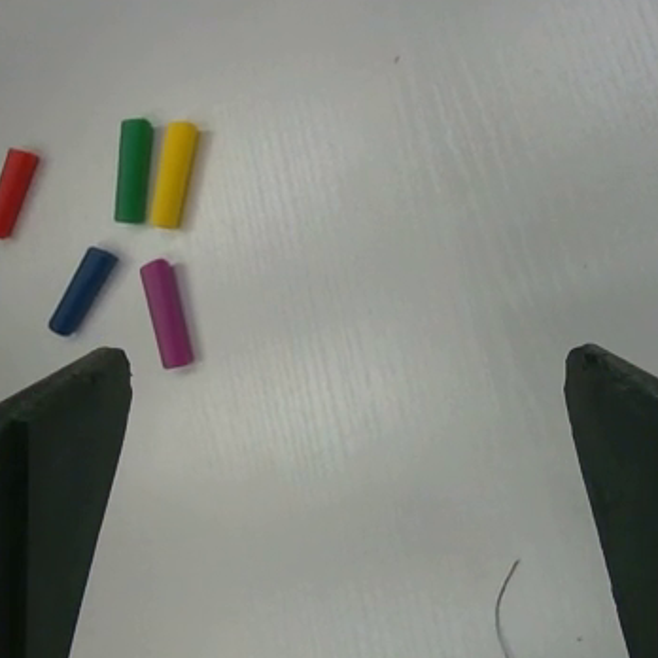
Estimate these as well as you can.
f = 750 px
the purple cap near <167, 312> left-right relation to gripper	left
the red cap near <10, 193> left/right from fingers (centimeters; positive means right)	-15
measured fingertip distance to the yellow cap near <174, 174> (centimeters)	16
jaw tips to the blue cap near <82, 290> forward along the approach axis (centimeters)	11
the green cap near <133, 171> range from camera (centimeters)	30
